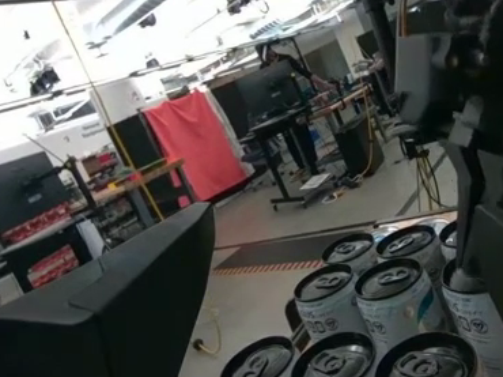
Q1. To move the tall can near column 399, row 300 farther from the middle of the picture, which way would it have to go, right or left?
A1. Right.

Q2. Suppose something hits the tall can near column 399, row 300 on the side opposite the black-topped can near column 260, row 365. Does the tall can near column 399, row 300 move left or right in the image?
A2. Left.

